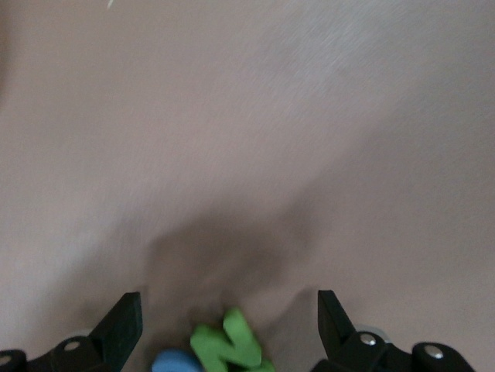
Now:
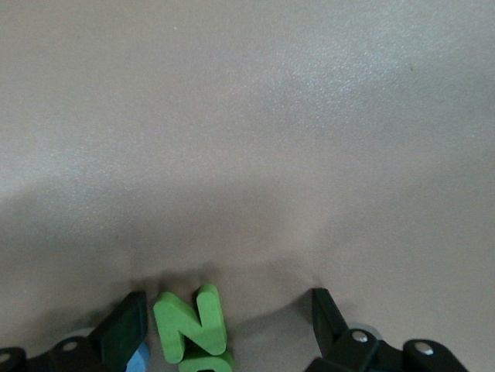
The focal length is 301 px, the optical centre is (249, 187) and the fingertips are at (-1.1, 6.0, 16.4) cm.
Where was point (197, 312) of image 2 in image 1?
[227, 336]
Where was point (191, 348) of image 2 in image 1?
[232, 368]
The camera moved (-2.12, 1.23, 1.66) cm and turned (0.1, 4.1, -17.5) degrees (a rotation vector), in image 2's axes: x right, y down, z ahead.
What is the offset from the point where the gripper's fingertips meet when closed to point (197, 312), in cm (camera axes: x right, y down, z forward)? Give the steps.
In image 1: (227, 336)
Lens distortion: small
Without the rotation = (227, 336) rotated by (-0.1, -4.1, 17.5) degrees = (161, 322)
Disparity in x = 161 − 197 = -36 px
Pixels from centre = 161 − 249 = -88 px
Depth = (focal length × move right − pixels from centre × move ahead) ÷ disparity = (301 × (-2.12) − (-88) × 1.66) ÷ (-36) = (-638.12 − (-146.08)) ÷ (-36) = -492.04 ÷ (-36) = 13.7 cm
Right of the camera = (x − centre x) × depth ÷ focal length = (197 − 249) × 13.7 ÷ 301 = -2.4 cm
Down from the camera = (y − centre y) × depth ÷ focal length = (312 − 187) × 13.7 ÷ 301 = 5.7 cm
From the fingertips = (right, down, depth) − fingertips = (-2.4, 5.7, 13.7) − (-1.1, 6.0, 16.4) = (-1.3, -0.3, -2.7) cm
Between the fingers? maybe
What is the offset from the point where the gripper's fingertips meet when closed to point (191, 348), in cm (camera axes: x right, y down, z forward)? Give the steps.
In image 1: (232, 368)
Lens distortion: small
Without the rotation = (232, 368) rotated by (-0.1, -4.1, 17.5) degrees = (156, 354)
Disparity in x = 156 − 191 = -35 px
Pixels from centre = 156 − 249 = -93 px
Depth = (focal length × move right − pixels from centre × move ahead) ÷ disparity = (301 × (-2.12) − (-93) × 1.66) ÷ (-35) = (-638.12 − (-154.38)) ÷ (-35) = -483.74 ÷ (-35) = 13.8 cm
Right of the camera = (x − centre x) × depth ÷ focal length = (191 − 249) × 13.8 ÷ 301 = -2.7 cm
Down from the camera = (y − centre y) × depth ÷ focal length = (348 − 187) × 13.8 ÷ 301 = 7.4 cm
From the fingertips = (right, down, depth) − fingertips = (-2.7, 7.4, 13.8) − (-1.1, 6.0, 16.4) = (-1.6, 1.4, -2.6) cm
Between the fingers? maybe
